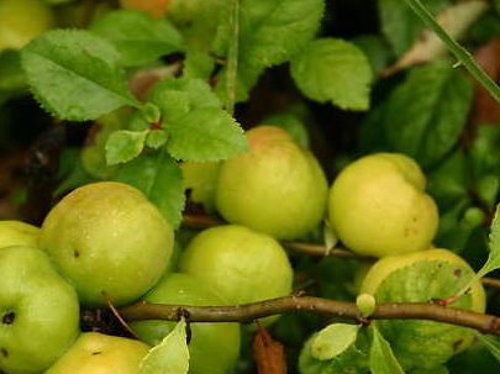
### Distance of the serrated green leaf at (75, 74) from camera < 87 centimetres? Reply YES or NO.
YES

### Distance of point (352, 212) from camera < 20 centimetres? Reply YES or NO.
NO

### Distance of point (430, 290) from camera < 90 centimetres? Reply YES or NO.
YES

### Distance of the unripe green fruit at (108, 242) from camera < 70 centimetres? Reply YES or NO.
YES

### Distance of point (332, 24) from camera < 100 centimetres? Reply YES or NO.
YES

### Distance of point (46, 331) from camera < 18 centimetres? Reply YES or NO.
NO

